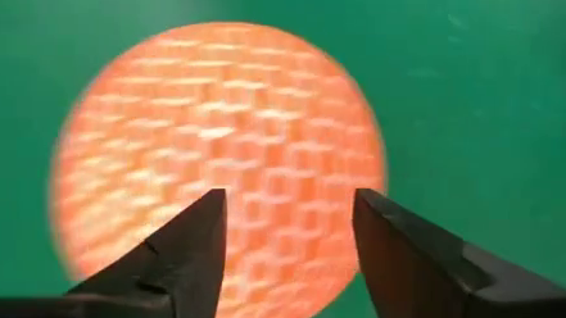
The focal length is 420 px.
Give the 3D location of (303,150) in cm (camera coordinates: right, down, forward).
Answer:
(0.7, -0.3, 14.2)

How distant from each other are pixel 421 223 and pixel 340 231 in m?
0.06

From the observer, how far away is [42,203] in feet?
0.70

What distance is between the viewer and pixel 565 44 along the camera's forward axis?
0.649 ft

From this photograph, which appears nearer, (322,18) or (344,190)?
(344,190)

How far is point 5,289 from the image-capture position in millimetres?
206

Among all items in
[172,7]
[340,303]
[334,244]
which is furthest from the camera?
[172,7]

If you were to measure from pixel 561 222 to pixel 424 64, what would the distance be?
9.1 centimetres

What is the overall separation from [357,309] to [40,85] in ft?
0.67

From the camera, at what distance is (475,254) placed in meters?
0.07

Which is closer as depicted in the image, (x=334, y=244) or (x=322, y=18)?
(x=334, y=244)

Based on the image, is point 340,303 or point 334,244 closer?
point 334,244

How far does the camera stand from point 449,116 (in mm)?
198

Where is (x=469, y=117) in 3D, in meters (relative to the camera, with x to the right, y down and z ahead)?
(0.085, -0.019, 0.197)

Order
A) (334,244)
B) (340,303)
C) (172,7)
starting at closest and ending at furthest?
(334,244)
(340,303)
(172,7)

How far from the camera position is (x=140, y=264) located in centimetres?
6.7

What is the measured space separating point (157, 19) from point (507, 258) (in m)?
0.21

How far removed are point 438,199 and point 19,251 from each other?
0.21 meters

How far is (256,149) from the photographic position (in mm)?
142

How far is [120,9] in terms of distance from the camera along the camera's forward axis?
22.8cm

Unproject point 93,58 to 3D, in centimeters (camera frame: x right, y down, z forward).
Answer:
(-10.5, -5.6, 22.5)

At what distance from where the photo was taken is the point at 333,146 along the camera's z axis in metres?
0.14
